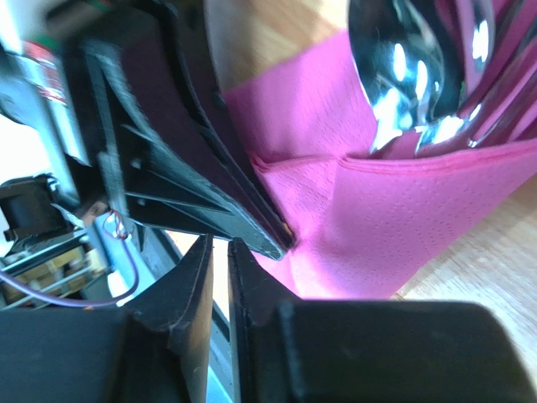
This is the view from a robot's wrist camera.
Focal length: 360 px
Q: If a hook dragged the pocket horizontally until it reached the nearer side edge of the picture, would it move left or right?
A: right
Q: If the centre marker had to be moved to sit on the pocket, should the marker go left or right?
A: right
